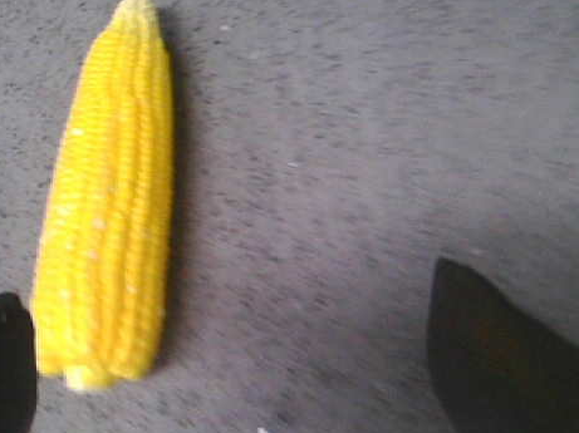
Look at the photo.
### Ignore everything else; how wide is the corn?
Around 5.0 cm

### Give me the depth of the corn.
Around 23.6 cm

